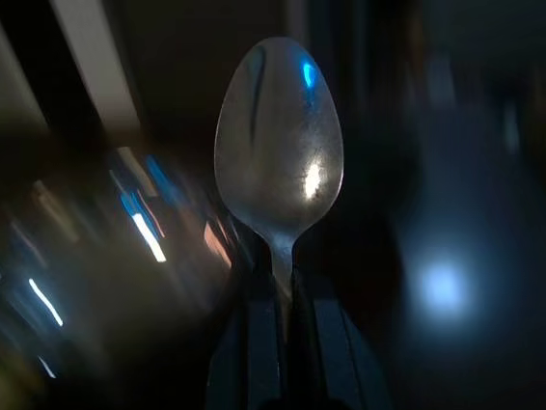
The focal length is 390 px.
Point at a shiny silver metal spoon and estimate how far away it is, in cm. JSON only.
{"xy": [279, 137], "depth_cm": 11.8}
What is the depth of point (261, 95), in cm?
11.9
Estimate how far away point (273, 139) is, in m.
0.118
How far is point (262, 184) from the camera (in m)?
0.118
